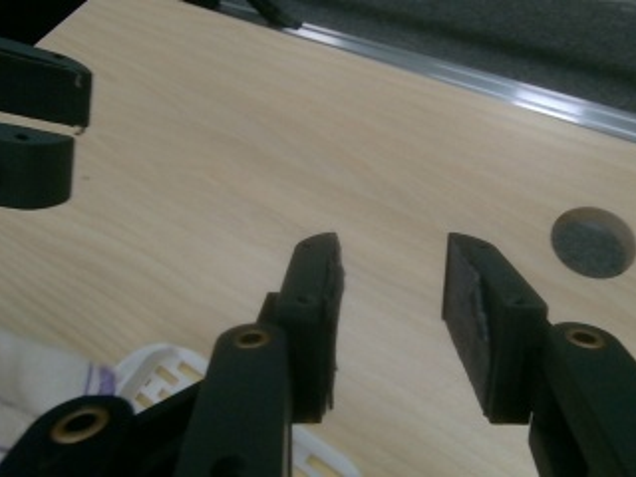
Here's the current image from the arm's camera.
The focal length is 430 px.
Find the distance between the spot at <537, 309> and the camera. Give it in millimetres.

68

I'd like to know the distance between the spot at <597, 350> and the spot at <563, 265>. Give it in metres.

0.219

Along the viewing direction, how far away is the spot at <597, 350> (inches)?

2.5

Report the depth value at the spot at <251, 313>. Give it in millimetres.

284

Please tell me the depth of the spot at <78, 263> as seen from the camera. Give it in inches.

13.1

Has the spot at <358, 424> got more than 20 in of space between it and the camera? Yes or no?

No.

